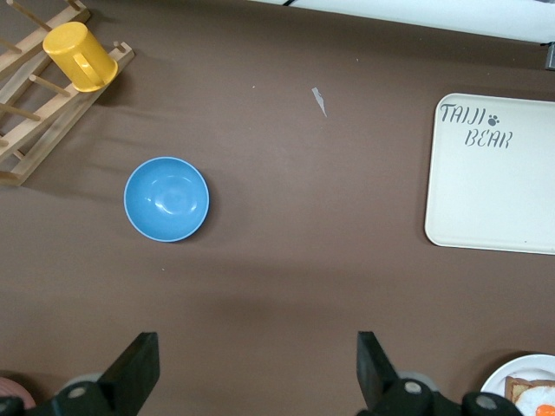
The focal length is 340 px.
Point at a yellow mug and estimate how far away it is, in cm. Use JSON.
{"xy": [72, 47], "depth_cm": 45.4}
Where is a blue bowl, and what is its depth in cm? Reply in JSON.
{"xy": [166, 199], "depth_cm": 56.6}
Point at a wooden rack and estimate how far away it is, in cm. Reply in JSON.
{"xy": [23, 61], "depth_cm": 53.4}
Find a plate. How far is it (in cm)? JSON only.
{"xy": [536, 366], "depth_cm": 57.5}
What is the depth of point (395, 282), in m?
0.588
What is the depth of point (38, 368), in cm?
58.5
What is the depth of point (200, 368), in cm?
58.8
